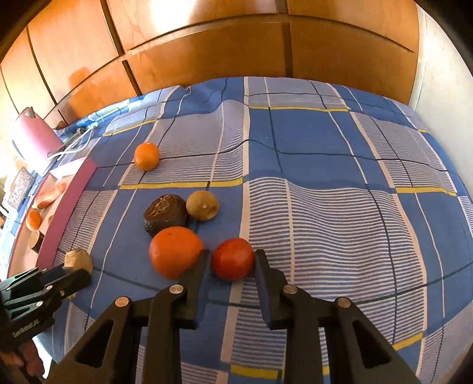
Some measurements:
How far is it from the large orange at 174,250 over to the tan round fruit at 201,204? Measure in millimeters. 45 mm
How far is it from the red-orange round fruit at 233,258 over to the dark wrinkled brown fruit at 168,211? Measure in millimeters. 69 mm
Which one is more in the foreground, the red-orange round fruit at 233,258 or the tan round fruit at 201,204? The red-orange round fruit
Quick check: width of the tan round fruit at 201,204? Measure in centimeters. 2.6 cm
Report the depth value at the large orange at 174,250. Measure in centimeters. 10.9 cm
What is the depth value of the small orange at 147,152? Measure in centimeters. 19.4 cm
